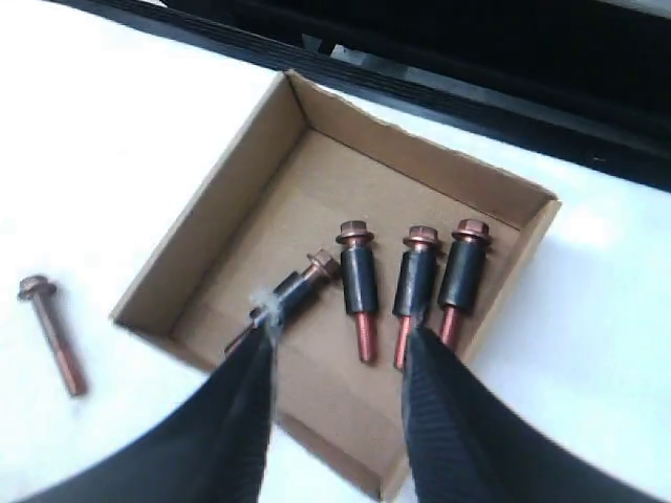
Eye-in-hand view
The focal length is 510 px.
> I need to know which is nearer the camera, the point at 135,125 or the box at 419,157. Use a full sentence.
Between the point at 135,125 and the box at 419,157, the lens is nearest to the box at 419,157.
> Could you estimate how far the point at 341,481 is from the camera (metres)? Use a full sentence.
The point at 341,481 lies at roughly 0.265 metres from the camera.
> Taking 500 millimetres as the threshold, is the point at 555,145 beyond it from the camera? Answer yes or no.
No.
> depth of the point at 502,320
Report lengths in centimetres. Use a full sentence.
Relative to the camera, the point at 502,320 sits at a depth of 28.0 centimetres.
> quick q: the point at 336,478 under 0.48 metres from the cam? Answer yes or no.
Yes.
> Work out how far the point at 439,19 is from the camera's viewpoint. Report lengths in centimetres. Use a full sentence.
The z-distance from the camera to the point at 439,19 is 29.4 centimetres.
